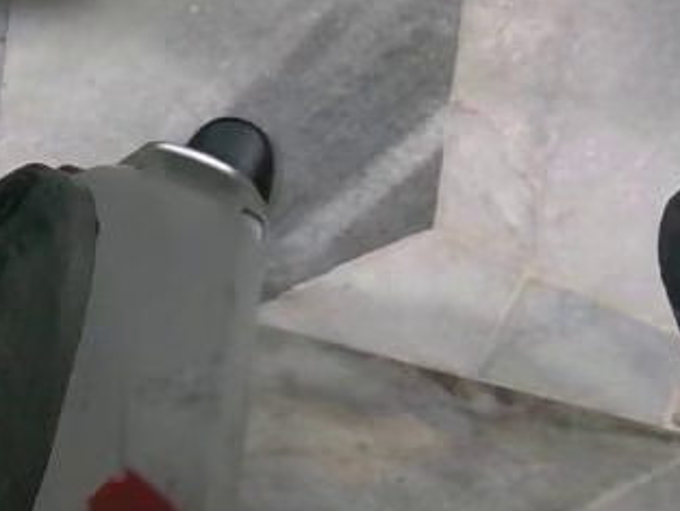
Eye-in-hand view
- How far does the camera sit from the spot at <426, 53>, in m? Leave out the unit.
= 0.636
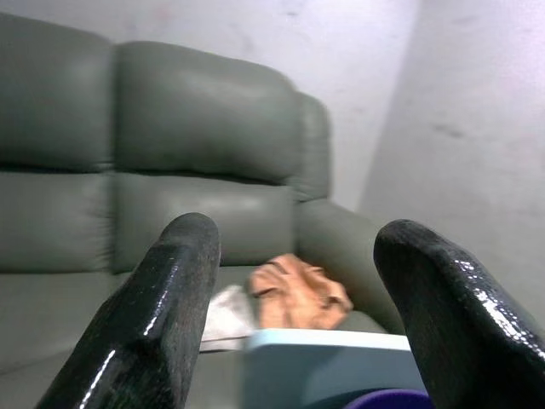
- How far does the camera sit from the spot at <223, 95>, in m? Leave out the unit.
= 0.914
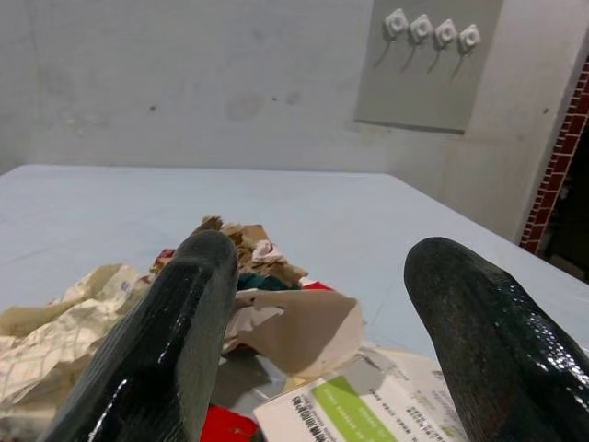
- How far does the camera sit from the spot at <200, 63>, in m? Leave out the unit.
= 0.805
